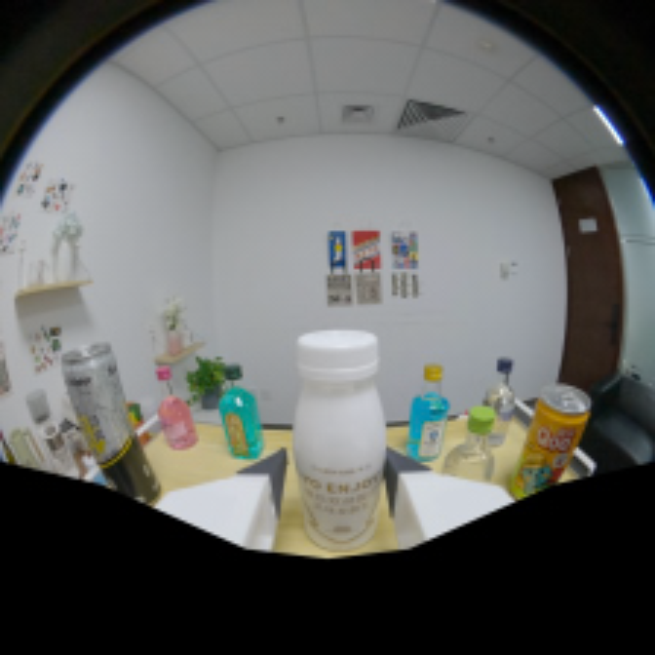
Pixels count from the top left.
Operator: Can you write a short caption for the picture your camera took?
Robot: A robot gripper reaches toward a white bottle on a table lined with colorful drinks in a white-walled room.
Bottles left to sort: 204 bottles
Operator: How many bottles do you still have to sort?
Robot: 204 bottles
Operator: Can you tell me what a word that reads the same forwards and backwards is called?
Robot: A palindrome
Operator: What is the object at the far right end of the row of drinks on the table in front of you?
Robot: It is a yellow and orange drink can.
Operator: how far between the pink bottle at (176, 419) and the yellow tabletop at (270, 443)
(in m)
Robot: about 0.113 m
Operator: Quick one: depth of the yellow tabletop at (270, 443) (m)?
Robot: about 0.274 m
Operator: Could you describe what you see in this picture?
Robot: A white bottle stands between two gripper fingers on a light wooden table, with colorful bottles and cans around it and a white-walled room with posters and a brown door behind.
Operator: Need the camera-distance difference: the spot at (486, 361) minus the pink bottle at (176, 419). (in m)
Robot: about 1.740 m
